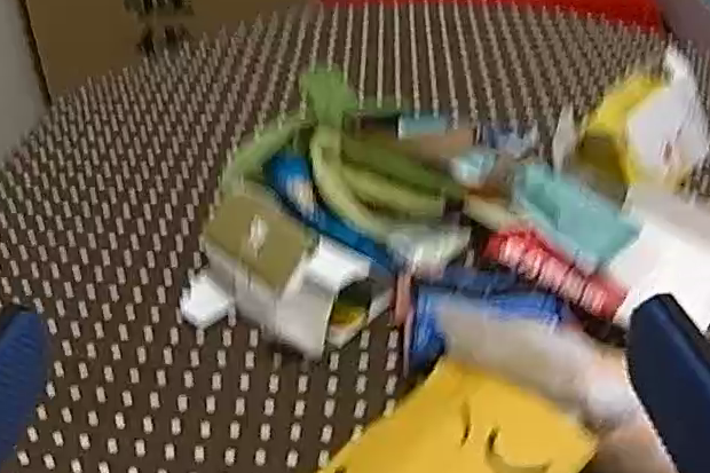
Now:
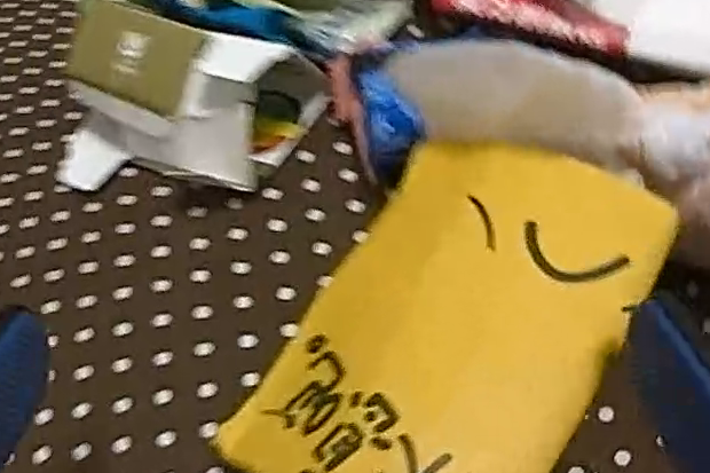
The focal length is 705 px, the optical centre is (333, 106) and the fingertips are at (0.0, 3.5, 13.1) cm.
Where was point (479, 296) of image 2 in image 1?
[450, 467]
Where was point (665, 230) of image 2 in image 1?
[582, 456]
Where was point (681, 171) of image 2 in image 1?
[608, 421]
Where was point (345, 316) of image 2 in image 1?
[362, 459]
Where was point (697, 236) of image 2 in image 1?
[611, 463]
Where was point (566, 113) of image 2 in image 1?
[540, 365]
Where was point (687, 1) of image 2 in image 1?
[681, 278]
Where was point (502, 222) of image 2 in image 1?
[477, 425]
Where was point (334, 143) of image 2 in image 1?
[387, 337]
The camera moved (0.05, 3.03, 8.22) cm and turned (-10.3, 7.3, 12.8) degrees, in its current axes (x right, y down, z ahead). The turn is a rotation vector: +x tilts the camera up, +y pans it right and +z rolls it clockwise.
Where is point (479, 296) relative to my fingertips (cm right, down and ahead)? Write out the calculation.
In image 1: (450, 467)
Lens distortion: too large to triangulate
Estimated depth ≈ 13.3 cm
Right of the camera ≈ 2.9 cm
Down from the camera ≈ 3.7 cm
From the fingertips = (right, down, depth) - fingertips = (2.9, 3.7, 13.3) - (0.0, 3.5, 13.1) = (2.9, 0.2, 0.2) cm
If I closed now, would that point be between the fingertips? maybe
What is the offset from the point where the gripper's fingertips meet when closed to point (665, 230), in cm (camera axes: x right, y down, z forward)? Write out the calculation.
In image 1: (582, 456)
Lens distortion: too large to triangulate
Estimated depth ≈ 13.8 cm
Right of the camera ≈ 7.2 cm
Down from the camera ≈ 2.7 cm
From the fingertips = (right, down, depth) - fingertips = (7.2, 2.7, 13.8) - (0.0, 3.5, 13.1) = (7.2, -0.8, 0.7) cm
If I closed now, would that point be between the fingertips? no
